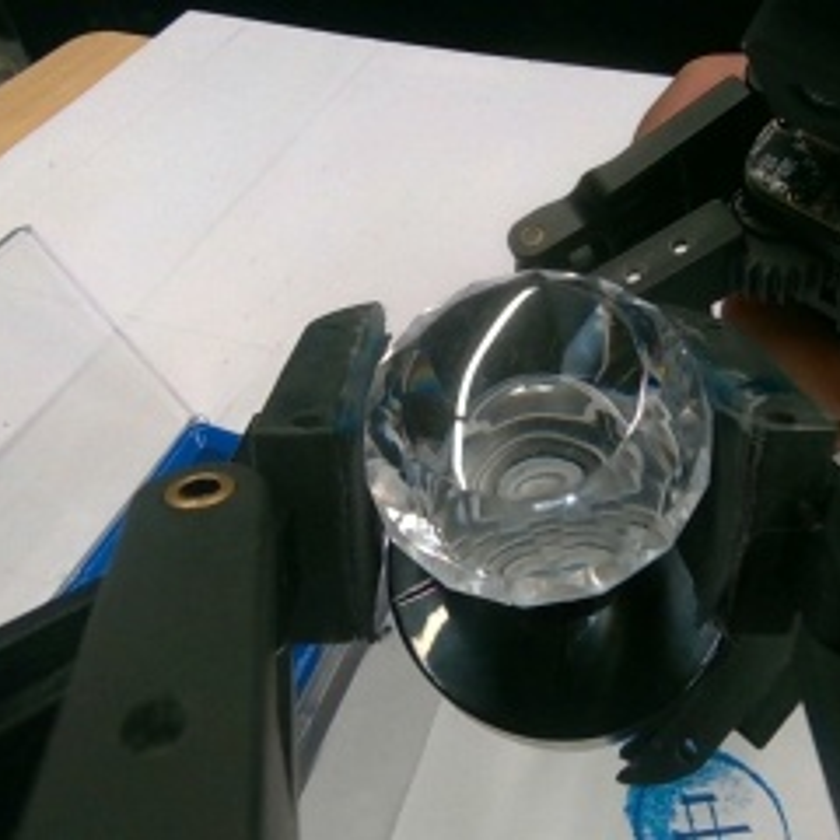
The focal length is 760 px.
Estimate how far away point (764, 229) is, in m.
0.154
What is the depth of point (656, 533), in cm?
8.3
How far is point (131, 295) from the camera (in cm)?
34.1
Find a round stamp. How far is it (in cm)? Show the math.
Position in the image: (719, 803)
Edges: (628, 796), (775, 796)
Span in pixels = 775 − 628 = 147 px
True span ≈ 3.9 cm
Distance from the camera = focal length × true span ÷ span in pixels = 760 × 3.9 ÷ 147 = 20.2 cm
